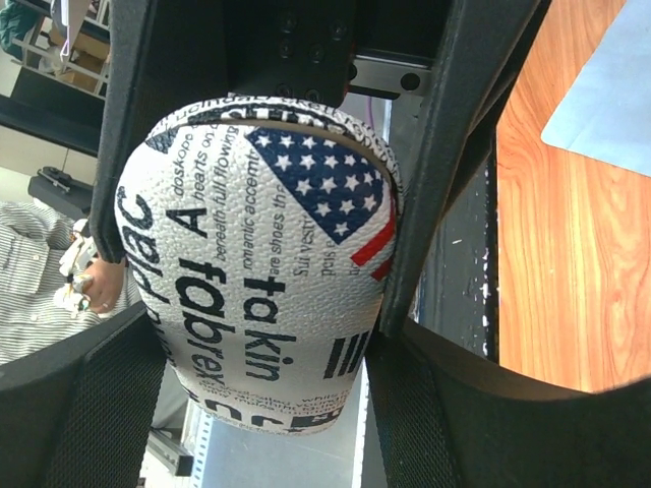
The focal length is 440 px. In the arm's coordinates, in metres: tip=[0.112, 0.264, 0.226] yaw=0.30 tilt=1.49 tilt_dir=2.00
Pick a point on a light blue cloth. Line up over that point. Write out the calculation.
Light blue cloth: pixel (636, 116)
Spot straight below the gripper: (582, 385)
Error right in the picture ≈ 0.084 m
Error up in the picture ≈ 0.146 m
Picture right, in the arm's axes = (cos(yaw), sin(yaw)) = (cos(0.30), sin(0.30)) = (0.955, 0.296)
Picture up, in the arm's axes = (-sin(yaw), cos(yaw)) = (-0.296, 0.955)
Move = error right × picture right + error up × picture up = 0.084 × (0.955, 0.296) + 0.146 × (-0.296, 0.955) = (0.037, 0.164) m
Target = tip + move = (0.112, 0.264) + (0.037, 0.164) = (0.149, 0.428) m
Distance to move = √(0.037² + 0.164²) = 0.168 m
Lined up before the move (within 0.02 m)? 0.168 ≥ 0.02, so no
